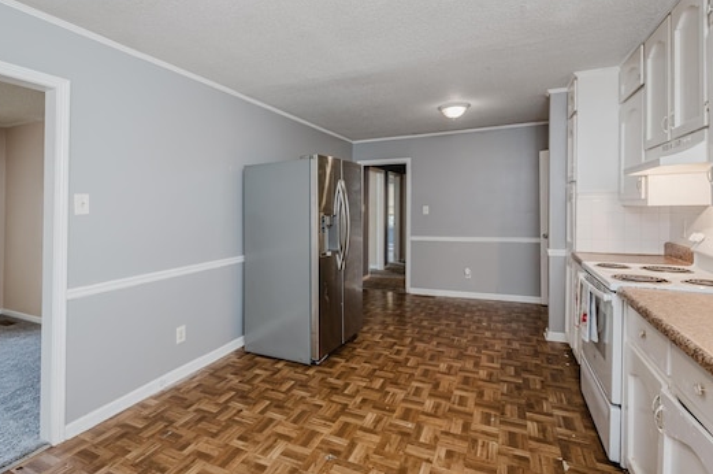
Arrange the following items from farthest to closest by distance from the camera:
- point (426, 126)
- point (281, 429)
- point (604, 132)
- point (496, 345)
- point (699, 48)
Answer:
point (426, 126) > point (496, 345) > point (604, 132) > point (281, 429) > point (699, 48)

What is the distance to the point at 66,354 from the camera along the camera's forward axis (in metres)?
2.07

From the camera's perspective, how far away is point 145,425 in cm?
222

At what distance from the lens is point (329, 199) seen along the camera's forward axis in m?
3.10

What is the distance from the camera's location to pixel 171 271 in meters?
2.71

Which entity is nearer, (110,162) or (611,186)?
(110,162)

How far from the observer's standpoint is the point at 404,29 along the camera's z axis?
2.16 m

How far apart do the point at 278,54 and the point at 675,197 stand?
2.70m

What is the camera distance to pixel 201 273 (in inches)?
117

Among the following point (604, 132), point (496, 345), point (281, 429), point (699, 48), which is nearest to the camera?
point (699, 48)

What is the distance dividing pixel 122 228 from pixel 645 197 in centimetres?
336

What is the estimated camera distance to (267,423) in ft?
7.28

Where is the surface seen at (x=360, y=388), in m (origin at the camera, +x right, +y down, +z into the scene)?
(0.03, 1.05, 2.65)

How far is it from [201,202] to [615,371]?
2876 mm

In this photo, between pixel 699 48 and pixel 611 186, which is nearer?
pixel 699 48

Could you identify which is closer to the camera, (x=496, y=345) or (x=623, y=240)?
(x=623, y=240)

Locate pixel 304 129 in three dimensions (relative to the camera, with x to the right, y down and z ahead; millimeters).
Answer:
(-641, -1323, 4490)

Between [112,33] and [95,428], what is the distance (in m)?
2.33

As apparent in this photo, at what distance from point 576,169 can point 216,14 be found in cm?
280

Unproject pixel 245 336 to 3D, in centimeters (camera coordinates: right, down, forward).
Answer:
(-99, 88, 334)

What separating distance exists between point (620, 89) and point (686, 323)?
2.26m

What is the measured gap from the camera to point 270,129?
3809 mm

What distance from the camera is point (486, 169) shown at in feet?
16.4
